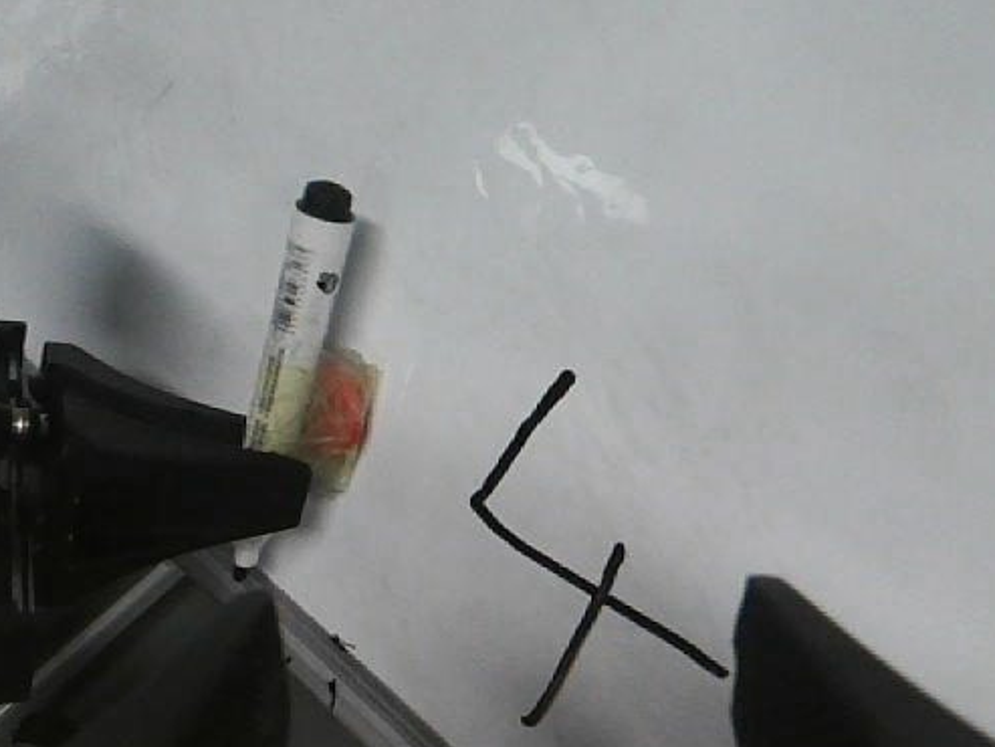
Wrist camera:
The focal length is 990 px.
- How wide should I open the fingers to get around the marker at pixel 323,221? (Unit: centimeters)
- About 1.6cm.
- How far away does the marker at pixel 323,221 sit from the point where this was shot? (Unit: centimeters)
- 27.0cm from the camera.
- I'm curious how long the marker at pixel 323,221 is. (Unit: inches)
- My estimate is 3.1in.
